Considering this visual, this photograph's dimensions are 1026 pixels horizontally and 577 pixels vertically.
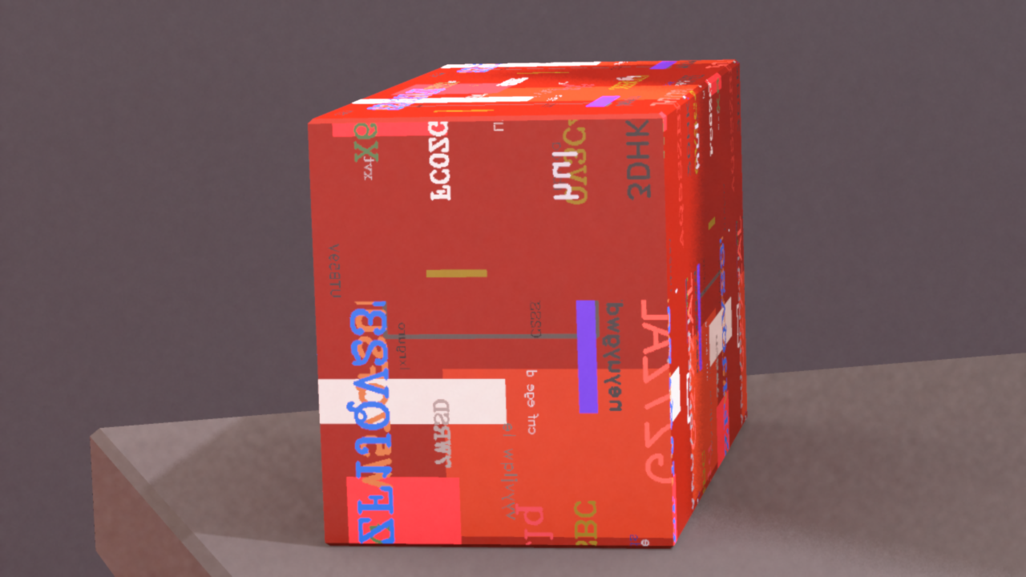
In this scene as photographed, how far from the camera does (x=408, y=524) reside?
0.58 metres

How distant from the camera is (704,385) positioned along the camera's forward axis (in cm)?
62.4

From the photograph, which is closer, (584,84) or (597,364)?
(597,364)

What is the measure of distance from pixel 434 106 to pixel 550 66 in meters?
0.09

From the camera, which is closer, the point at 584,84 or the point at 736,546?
the point at 736,546

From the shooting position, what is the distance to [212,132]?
934 millimetres

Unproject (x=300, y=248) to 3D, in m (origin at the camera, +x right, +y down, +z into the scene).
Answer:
(-0.062, -0.012, 0.946)

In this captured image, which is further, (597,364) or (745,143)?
(745,143)

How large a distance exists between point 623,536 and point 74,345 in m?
0.38

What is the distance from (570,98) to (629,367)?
0.194 ft

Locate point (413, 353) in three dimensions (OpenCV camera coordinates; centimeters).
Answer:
(-1.8, 1.2, 58.1)

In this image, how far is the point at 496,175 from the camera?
1.880 ft

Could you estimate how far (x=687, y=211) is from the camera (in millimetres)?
599

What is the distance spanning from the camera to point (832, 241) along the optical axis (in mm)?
991

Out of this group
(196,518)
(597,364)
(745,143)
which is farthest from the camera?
(745,143)

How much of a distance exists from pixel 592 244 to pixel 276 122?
379 millimetres

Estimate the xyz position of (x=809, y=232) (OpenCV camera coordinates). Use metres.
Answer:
(0.091, -0.017, 0.989)

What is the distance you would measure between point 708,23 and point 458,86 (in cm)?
34.0

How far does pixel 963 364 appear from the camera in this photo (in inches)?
29.98

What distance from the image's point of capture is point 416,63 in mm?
948

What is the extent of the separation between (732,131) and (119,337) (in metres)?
0.31

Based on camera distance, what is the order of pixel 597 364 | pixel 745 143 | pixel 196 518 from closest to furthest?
1. pixel 597 364
2. pixel 196 518
3. pixel 745 143

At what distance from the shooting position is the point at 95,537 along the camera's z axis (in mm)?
719
